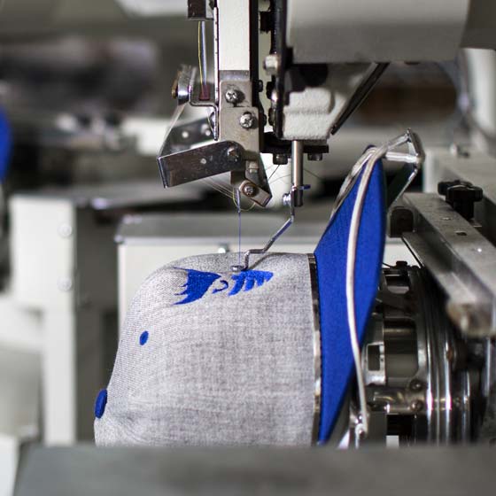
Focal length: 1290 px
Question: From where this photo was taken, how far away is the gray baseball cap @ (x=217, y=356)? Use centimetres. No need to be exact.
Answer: approx. 64 cm

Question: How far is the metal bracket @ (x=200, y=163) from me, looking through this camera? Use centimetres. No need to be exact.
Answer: approx. 72 cm

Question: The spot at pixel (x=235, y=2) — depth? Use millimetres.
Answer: approx. 724 mm

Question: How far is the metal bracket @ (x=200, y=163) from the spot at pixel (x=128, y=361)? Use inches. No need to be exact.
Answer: approx. 5 in

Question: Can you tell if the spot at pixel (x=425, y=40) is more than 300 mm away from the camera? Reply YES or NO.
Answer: YES

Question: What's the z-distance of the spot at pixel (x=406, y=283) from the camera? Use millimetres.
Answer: approx. 685 mm

